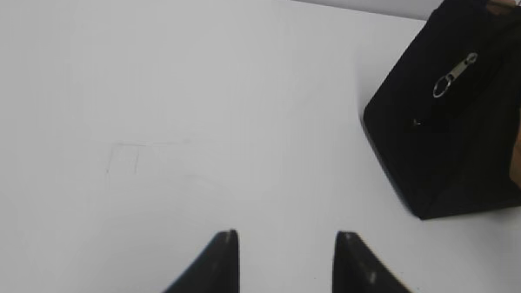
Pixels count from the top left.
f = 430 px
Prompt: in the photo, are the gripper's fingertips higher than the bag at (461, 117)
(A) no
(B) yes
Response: (A)

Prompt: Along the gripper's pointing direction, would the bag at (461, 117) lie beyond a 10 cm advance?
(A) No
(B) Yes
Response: (B)

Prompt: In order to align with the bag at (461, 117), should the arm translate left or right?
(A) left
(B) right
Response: (B)

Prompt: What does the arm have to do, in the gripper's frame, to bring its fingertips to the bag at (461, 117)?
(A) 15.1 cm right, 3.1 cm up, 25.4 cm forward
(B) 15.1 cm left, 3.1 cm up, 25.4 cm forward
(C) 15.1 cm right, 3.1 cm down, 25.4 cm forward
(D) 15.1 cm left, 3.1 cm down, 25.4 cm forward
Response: (C)

